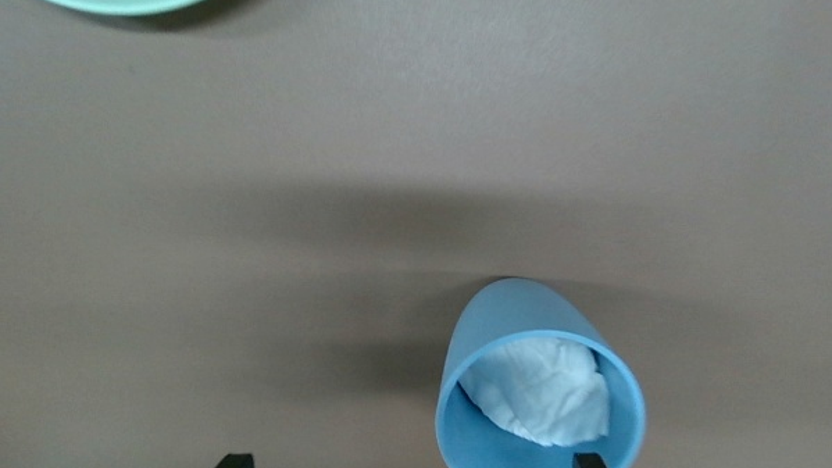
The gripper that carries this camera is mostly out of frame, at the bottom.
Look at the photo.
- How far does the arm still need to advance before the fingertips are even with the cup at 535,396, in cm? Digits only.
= 8.1
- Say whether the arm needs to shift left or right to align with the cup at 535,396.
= right
